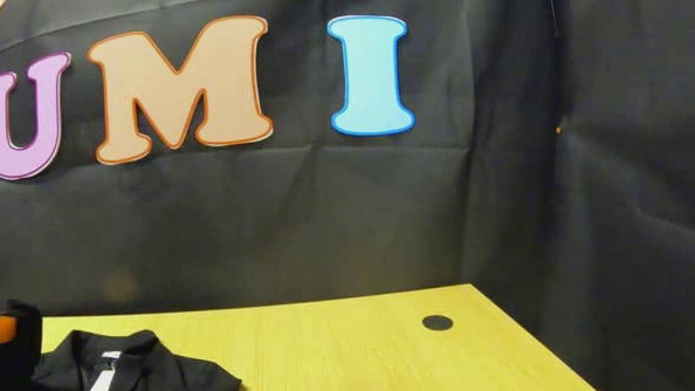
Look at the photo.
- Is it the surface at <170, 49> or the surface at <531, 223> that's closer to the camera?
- The surface at <170, 49> sits closer.
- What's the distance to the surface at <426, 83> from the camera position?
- Maybe 75.4 cm.
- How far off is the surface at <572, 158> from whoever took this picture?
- Around 81.3 cm.
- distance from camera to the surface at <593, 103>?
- 74.5 cm, roughly.
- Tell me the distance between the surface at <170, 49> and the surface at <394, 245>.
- Looks like 63.8 cm.
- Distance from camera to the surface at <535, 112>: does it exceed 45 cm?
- yes
